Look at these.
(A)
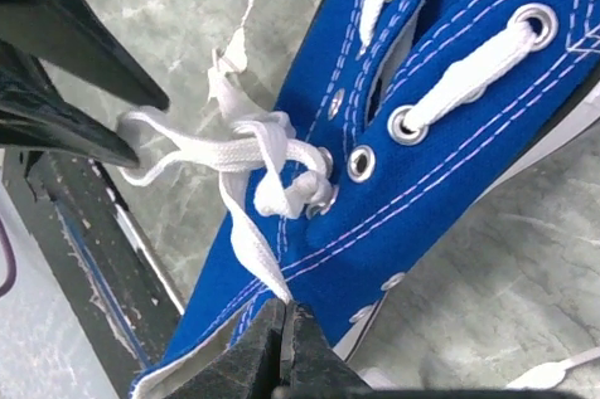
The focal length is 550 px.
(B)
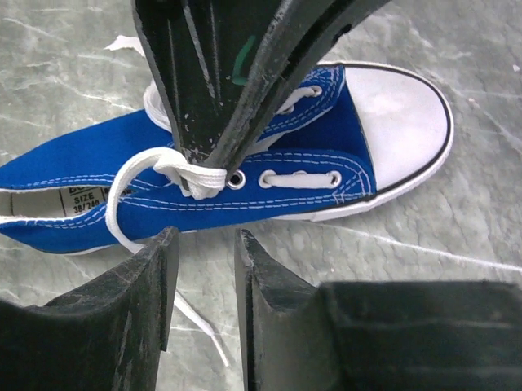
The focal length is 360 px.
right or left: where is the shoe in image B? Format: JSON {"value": "left"}
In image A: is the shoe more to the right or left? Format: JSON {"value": "right"}
